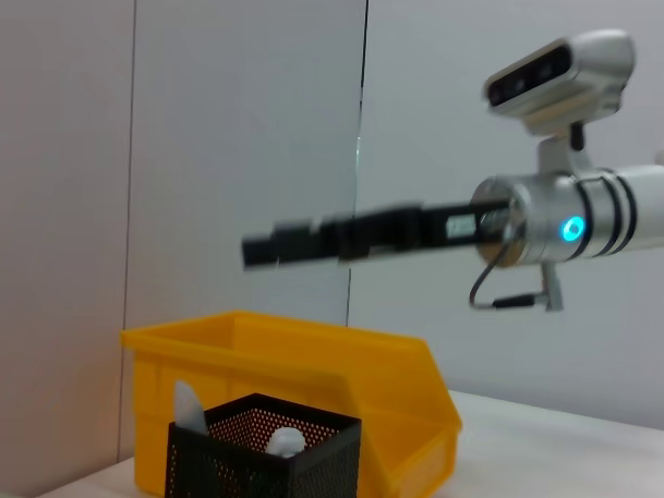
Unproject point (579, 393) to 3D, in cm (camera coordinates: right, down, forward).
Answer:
(29.3, 17.2, 79.3)

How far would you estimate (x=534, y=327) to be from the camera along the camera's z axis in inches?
31.92

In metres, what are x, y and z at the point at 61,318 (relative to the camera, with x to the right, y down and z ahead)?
(-0.201, 0.052, 0.498)

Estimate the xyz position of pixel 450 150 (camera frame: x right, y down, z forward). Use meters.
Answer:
(0.151, -0.125, 0.846)

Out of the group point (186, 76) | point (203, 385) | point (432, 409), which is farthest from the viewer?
point (186, 76)

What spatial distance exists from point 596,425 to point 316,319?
34.0cm

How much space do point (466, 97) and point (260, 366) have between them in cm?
53.5

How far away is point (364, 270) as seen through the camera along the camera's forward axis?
89.4 centimetres

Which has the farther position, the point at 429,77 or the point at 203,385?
the point at 429,77

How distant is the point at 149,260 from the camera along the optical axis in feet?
1.876

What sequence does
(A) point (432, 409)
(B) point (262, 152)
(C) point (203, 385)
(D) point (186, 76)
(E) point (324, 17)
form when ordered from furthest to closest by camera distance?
(E) point (324, 17) > (B) point (262, 152) > (D) point (186, 76) > (A) point (432, 409) > (C) point (203, 385)

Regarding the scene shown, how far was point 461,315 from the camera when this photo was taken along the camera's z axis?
2.773 ft

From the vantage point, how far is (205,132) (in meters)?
0.623

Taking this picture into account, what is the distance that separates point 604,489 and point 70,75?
20.88 inches

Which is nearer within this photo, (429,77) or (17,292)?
(17,292)

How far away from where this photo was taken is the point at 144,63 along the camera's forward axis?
0.552 meters

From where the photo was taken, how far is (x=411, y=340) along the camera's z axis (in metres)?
0.518

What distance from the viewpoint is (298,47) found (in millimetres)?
752

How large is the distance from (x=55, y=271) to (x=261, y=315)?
0.174 metres

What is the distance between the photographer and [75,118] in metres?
0.496

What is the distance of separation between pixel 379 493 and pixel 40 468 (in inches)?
10.42

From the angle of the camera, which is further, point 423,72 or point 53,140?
point 423,72

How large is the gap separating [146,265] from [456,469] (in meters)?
0.320
